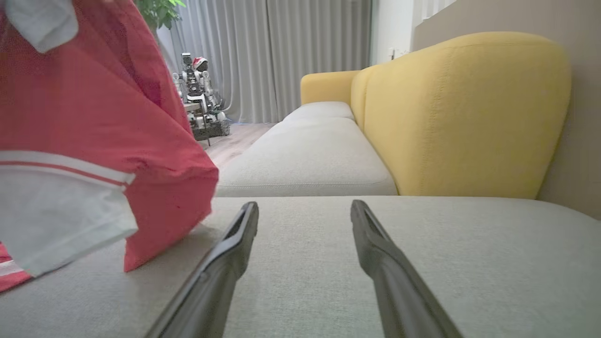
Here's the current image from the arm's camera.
how about the yellow backrest at <460, 112>, is it farther than 900 mm from the camera
Answer: no
How far into the scene is the garment at <94, 117>, counting from the camera? No need to be exact.
Answer: around 204 mm
Is the surface at <374, 33> nearer to the camera than the surface at <245, 253>, or the other way round?
Answer: the surface at <245, 253>
Depth estimate for the surface at <391, 123>, please. No need to be exact.
Answer: around 773 mm
How far is the surface at <115, 253> from me, looking through this camera? No need to be exact.
Answer: around 340 mm
Can you tell me whether the surface at <191, 303> or the surface at <53, 82> is closer to the camera?
Answer: the surface at <191, 303>
